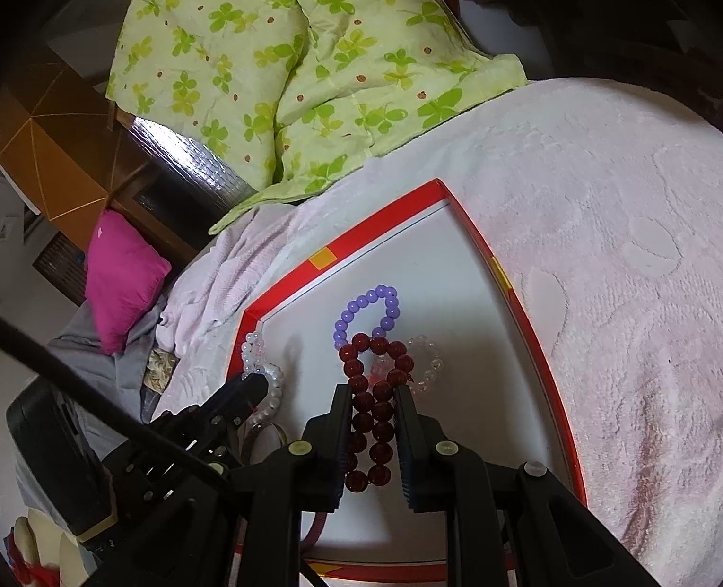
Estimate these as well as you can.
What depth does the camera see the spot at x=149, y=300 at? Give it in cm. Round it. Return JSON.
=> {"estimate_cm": 67}
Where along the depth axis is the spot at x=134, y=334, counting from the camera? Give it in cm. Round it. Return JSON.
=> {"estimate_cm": 64}
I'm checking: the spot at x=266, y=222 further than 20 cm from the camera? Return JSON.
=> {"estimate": true}
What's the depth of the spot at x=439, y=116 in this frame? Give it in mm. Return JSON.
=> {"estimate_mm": 403}
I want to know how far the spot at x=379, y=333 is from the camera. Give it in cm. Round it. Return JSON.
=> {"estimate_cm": 20}
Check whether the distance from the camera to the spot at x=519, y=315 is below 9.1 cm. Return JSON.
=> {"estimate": false}
